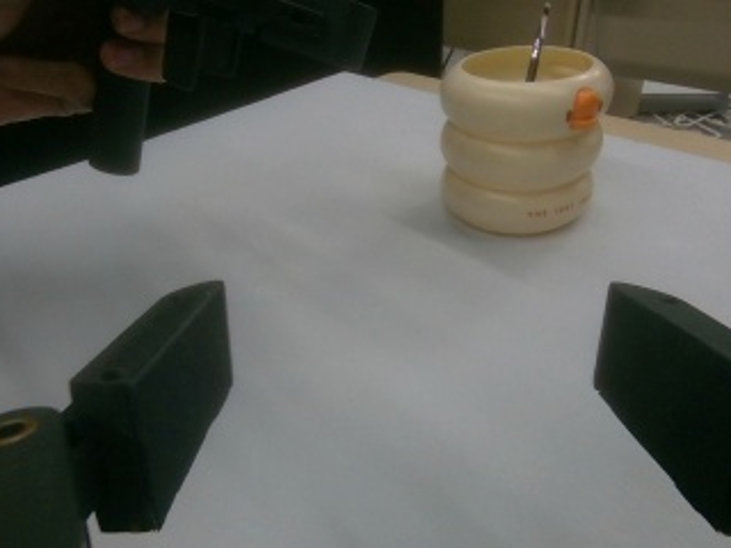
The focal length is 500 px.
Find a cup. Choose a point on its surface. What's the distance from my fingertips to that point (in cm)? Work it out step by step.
Where the fingertips would meet: pixel (406, 302), depth ≈ 11.2 cm
Cup: pixel (519, 131), depth ≈ 28.1 cm
Forward = object depth − fingertip depth = 28.1 − 11.2 = 16.9 cm
Right of the fingertips ≈ 7.8 cm
Down from the fingertips ≈ -8.7 cm
Straight-line distance = √(forward² + right² + down²) = √(16.9² + 7.8² + (-8.7)²) = 20.5 cm
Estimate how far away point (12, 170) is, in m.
0.499
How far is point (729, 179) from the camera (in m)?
0.365
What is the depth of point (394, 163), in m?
0.430
